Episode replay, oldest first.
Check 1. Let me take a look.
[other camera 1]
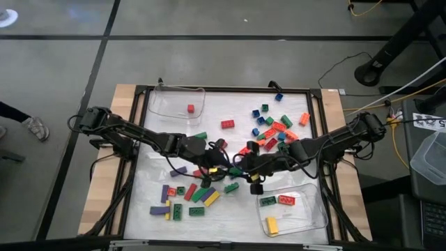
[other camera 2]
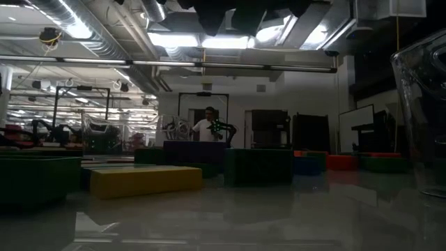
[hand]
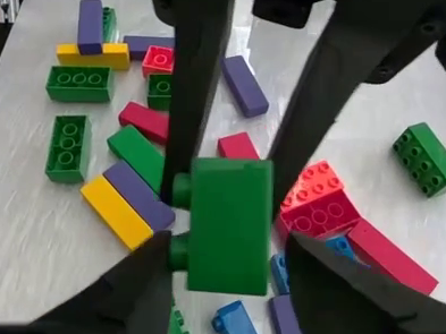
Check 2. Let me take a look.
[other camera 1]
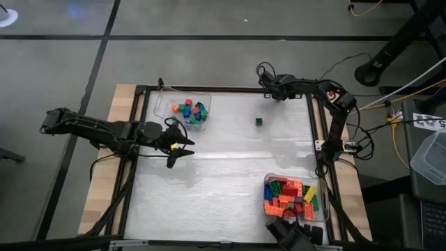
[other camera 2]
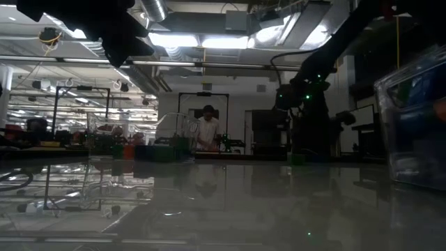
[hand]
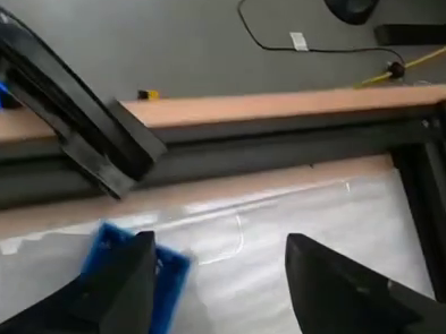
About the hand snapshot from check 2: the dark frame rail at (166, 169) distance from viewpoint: 5 inches
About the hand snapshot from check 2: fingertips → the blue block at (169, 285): 1 inch
